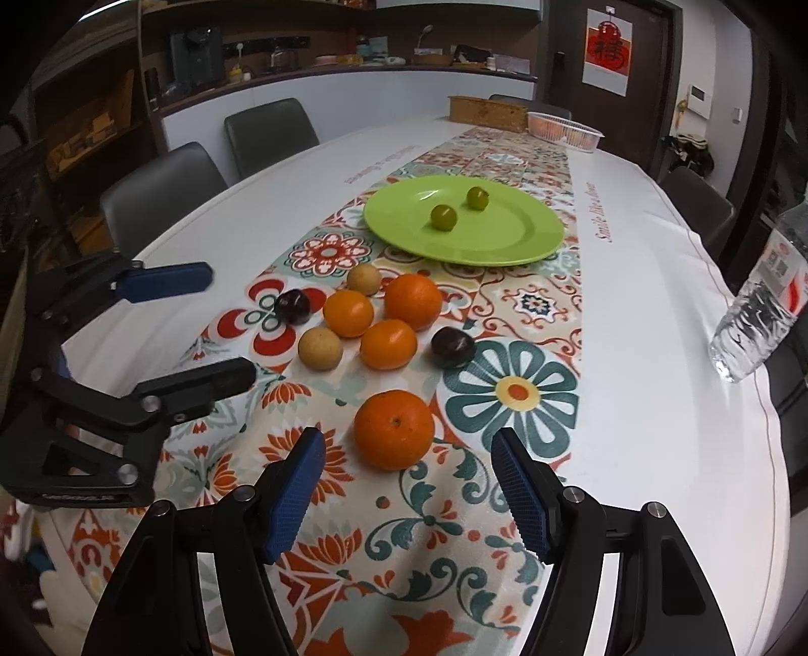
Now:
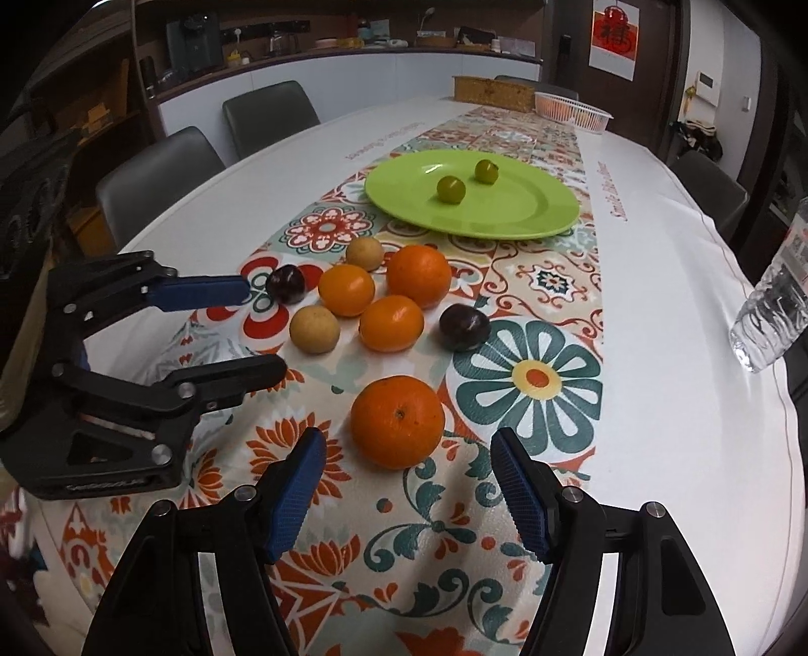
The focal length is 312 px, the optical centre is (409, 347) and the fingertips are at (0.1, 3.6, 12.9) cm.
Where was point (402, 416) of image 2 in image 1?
[398, 424]
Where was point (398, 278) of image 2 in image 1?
[395, 304]
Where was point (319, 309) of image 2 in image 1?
[324, 331]
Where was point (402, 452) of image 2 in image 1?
[398, 457]
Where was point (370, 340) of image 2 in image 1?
[369, 359]
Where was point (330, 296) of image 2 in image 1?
[333, 320]
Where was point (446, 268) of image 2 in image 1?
[438, 294]
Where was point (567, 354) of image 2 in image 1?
[547, 370]
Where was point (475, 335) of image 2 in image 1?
[462, 355]
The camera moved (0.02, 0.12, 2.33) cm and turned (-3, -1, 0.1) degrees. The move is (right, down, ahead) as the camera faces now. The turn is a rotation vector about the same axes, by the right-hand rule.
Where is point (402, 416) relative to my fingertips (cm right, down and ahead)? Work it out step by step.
Match in image 1: (398, 424)
Lens distortion: small
With the camera's turn undone = (398, 424) rotated by (3, 1, -0.1) degrees = (404, 407)
Disparity in y = 407 - 416 = -9 px, too small to triangulate
Estimated depth ~ 12.0 cm
Right of the camera = (x - centre x) * depth / focal length = (402 - 409) * 12.0 / 312 = -0.3 cm
Down from the camera = (y - centre y) * depth / focal length = (416 - 347) * 12.0 / 312 = 2.7 cm
From the fingertips = (right, down, depth) - fingertips = (-0.3, 2.7, 12.0) - (0.1, 3.6, 12.9) = (-0.4, -0.9, -0.9) cm
Between the fingers? maybe
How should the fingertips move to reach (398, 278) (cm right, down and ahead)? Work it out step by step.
Match in image 1: (395, 304)
Lens distortion: small
With the camera's turn undone = (395, 304) rotated by (3, 1, -0.1) degrees = (400, 287)
Disparity in y = 287 - 278 = 9 px, too small to triangulate
Estimated depth ~ 17.6 cm
Right of the camera = (x - centre x) * depth / focal length = (398 - 409) * 17.6 / 312 = -0.6 cm
Down from the camera = (y - centre y) * depth / focal length = (278 - 347) * 17.6 / 312 = -3.9 cm
From the fingertips = (right, down, depth) - fingertips = (-0.6, -3.9, 17.6) - (0.1, 3.6, 12.9) = (-0.7, -7.5, 4.7) cm
Between the fingers? no
